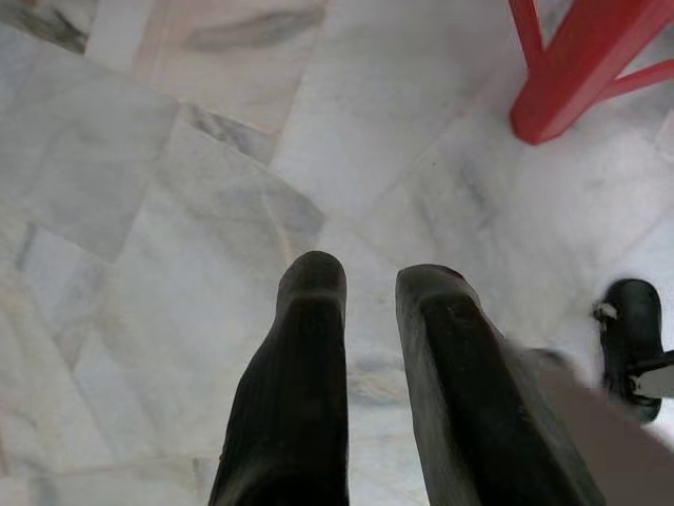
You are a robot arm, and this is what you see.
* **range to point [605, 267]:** 59.1 centimetres
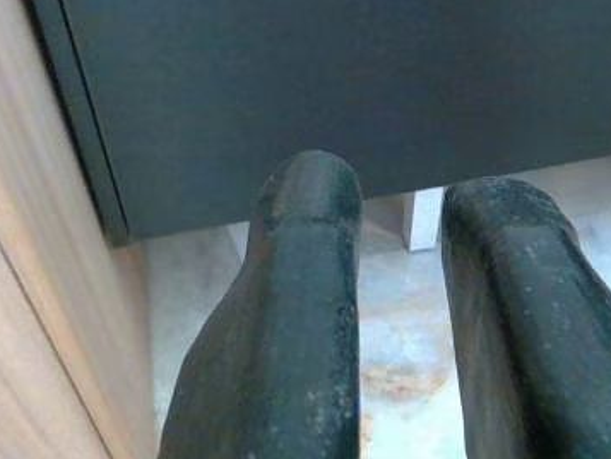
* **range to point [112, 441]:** 59.0 centimetres
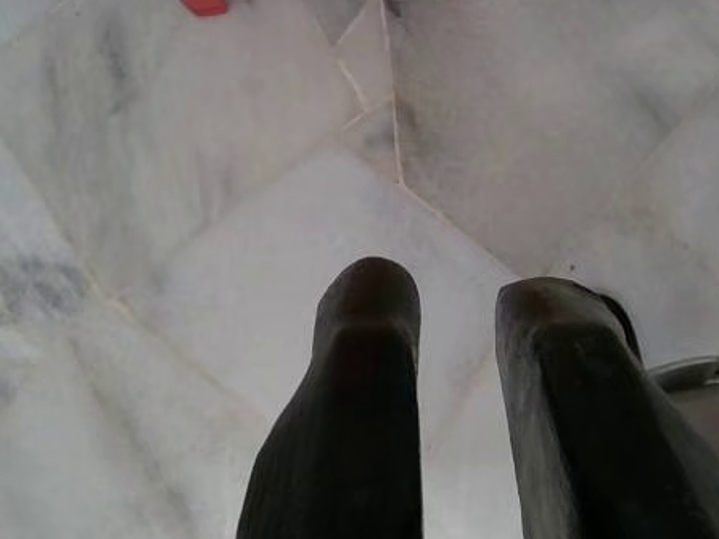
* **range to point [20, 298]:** 76.7 centimetres
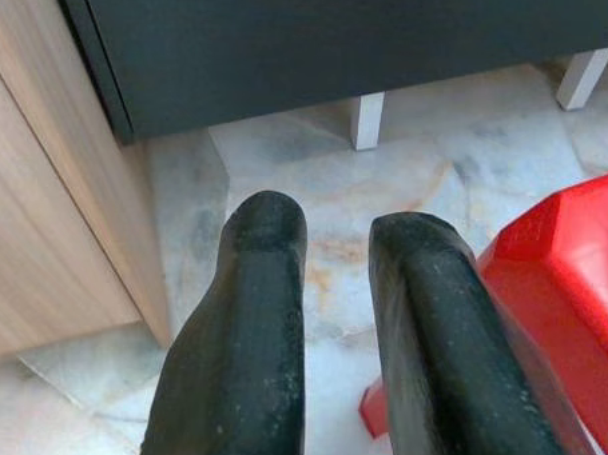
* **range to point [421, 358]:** 6.5 centimetres
